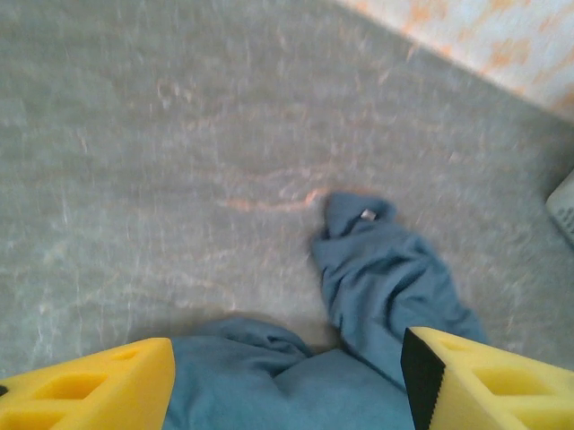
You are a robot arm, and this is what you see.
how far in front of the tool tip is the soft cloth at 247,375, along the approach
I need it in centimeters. 12.6
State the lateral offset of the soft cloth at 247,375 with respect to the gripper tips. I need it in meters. left by 0.031
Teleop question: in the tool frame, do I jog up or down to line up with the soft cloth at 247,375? down
